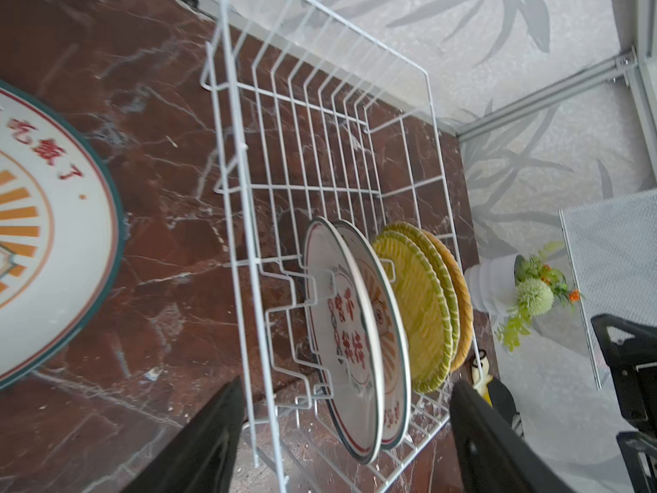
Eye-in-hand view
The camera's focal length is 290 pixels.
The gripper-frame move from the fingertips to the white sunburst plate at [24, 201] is 0.230 m to the left, 0.011 m up and 0.133 m forward.
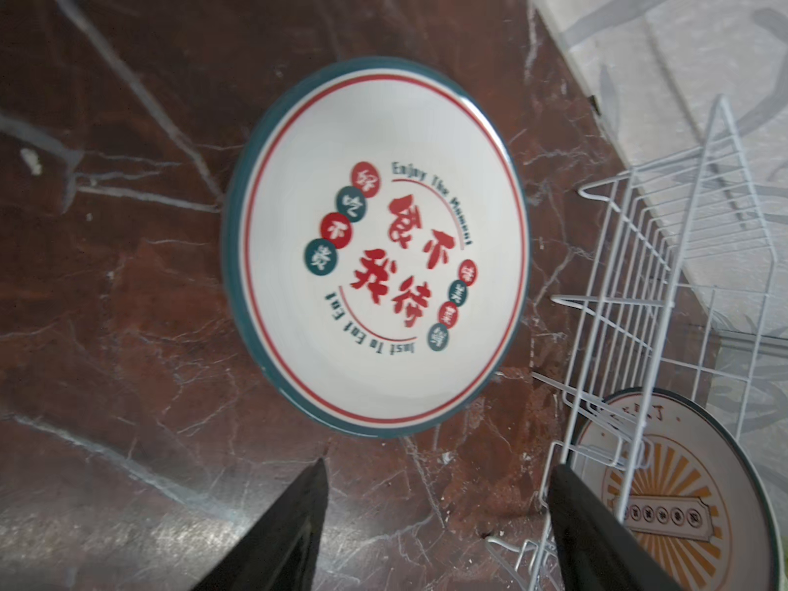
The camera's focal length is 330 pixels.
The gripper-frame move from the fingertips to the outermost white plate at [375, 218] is 0.037 m to the left, 0.036 m up and 0.135 m forward.
